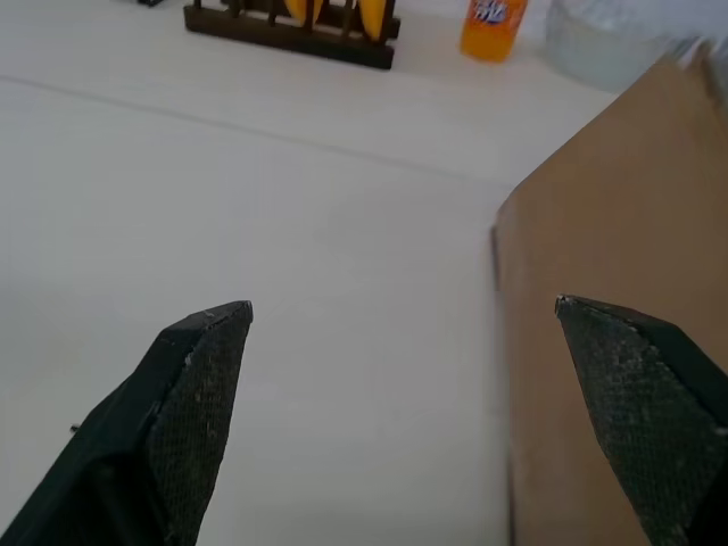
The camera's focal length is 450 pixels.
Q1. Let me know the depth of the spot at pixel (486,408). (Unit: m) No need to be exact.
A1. ~0.20 meters

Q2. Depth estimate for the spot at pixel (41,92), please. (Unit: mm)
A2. ~322 millimeters

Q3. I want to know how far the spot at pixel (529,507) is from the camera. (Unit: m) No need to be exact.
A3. ~0.16 meters

